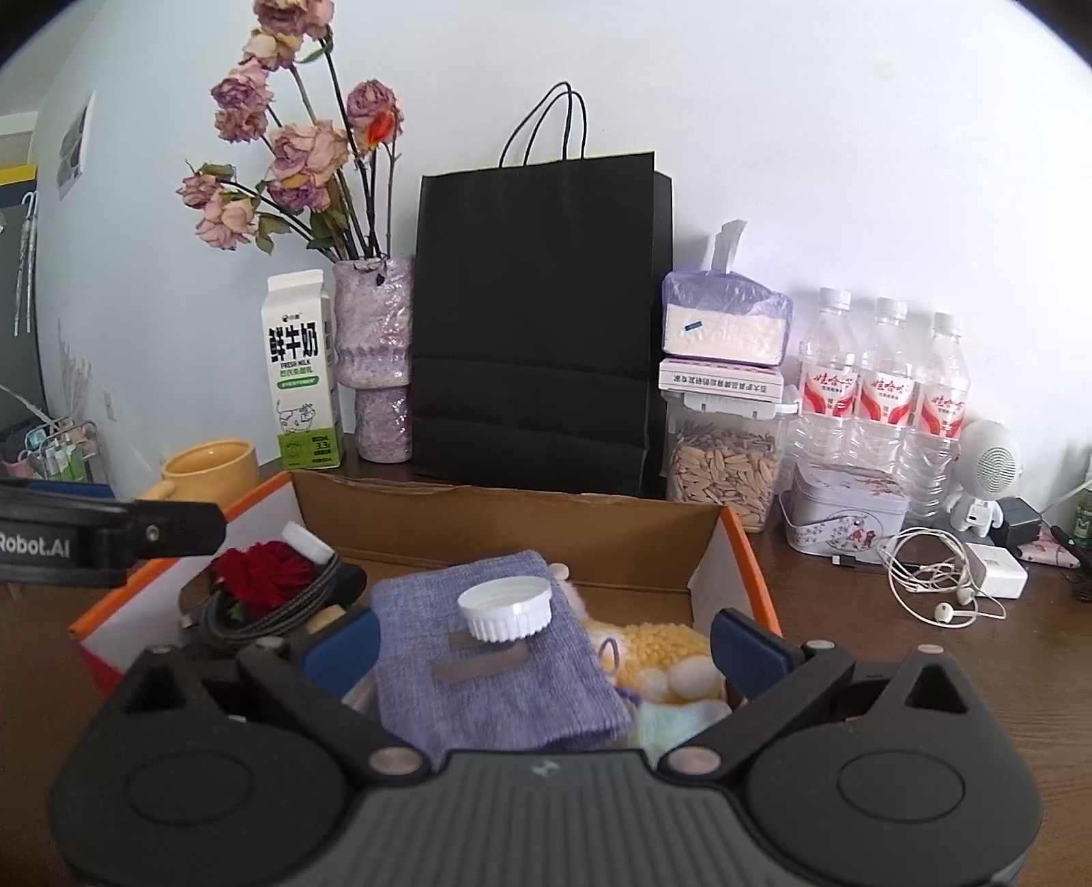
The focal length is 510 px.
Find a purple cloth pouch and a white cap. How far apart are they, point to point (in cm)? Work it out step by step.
Purple cloth pouch: at (492, 656), depth ≈ 20.6 cm
White cap: at (504, 609), depth ≈ 20.6 cm
Difference in the image plane ≈ 2.1 cm
Depth difference = 20.6 − 20.6 = 0.0 cm
Distance = √(difference in the image plane² + depth difference²) = √(2.1² + 0.0²) = 2.1 cm
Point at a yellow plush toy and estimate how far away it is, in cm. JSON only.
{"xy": [666, 659], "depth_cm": 21.3}
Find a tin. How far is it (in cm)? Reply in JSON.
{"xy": [847, 522], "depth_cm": 37.6}
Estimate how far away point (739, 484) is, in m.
0.422
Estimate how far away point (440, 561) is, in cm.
35.9
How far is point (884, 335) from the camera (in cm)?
40.1
